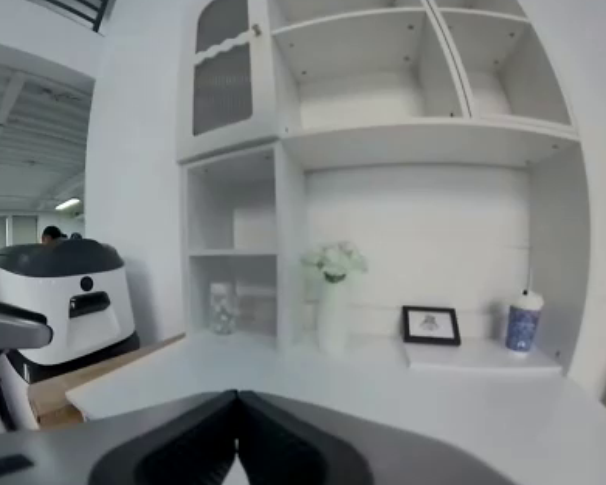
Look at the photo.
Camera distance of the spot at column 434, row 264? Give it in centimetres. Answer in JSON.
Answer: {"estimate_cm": 66.5}
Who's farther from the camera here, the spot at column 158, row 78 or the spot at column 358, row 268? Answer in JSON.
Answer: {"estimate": "spot at column 158, row 78"}
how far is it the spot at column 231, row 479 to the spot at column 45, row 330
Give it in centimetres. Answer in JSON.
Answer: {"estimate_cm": 25.3}
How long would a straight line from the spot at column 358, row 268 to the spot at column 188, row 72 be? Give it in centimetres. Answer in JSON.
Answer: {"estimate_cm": 72.5}
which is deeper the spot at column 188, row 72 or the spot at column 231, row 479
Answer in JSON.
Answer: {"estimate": "spot at column 188, row 72"}
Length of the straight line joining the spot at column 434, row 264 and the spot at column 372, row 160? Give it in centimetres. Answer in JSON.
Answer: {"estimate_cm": 34.0}
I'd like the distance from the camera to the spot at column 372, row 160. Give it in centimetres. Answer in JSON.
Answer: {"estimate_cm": 67.1}
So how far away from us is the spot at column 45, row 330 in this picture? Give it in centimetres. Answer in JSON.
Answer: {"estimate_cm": 12.2}
